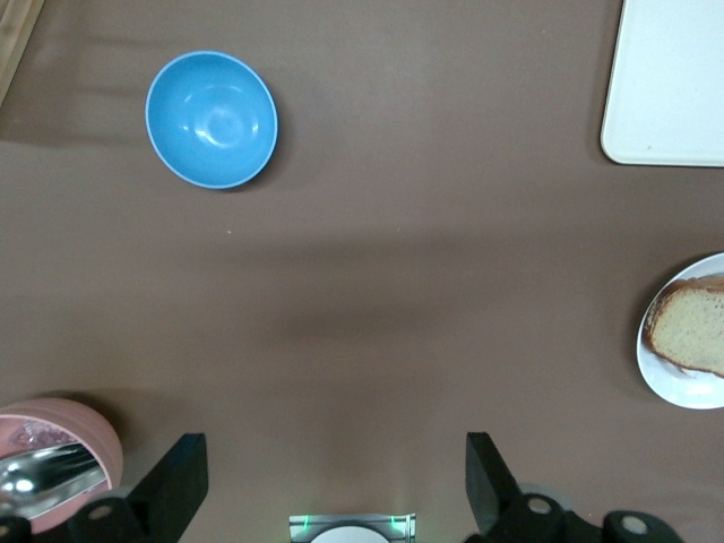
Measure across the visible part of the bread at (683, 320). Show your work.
Actual span ≈ 11.3 cm
Edge pixels: (683, 279), (683, 367)
Span in the image = 367 - 279 = 88 px
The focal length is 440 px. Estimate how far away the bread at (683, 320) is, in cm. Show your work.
Depth = focal length × actual span / span in the image = 440 × 11.3 / 88 = 56.5 cm
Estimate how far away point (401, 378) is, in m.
0.599
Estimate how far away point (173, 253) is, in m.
0.539
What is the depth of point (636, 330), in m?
0.593
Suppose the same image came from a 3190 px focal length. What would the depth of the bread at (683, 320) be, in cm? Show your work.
Depth = focal length × actual span / span in the image = 3190 × 11.3 / 88 = 409.6 cm
